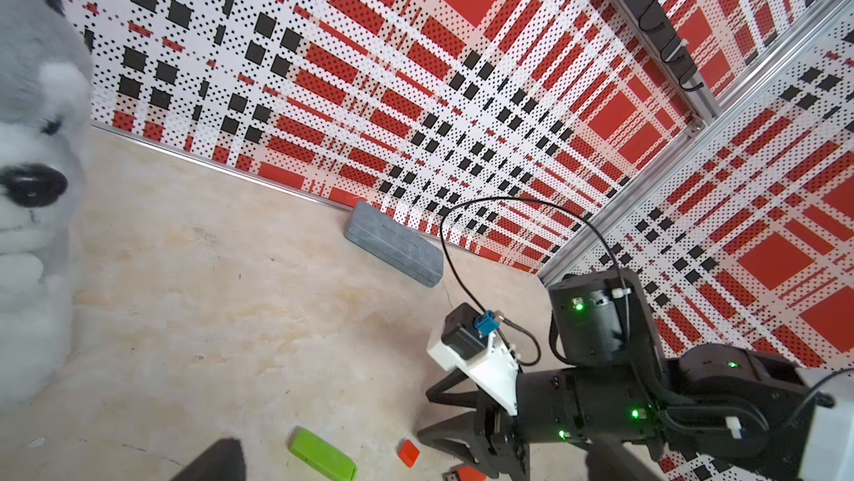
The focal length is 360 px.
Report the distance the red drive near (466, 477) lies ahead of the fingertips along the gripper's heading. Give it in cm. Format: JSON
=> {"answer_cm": 16.6}
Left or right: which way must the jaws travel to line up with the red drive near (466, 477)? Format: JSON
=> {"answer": "right"}
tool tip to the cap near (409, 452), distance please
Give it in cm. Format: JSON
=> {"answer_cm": 28.3}
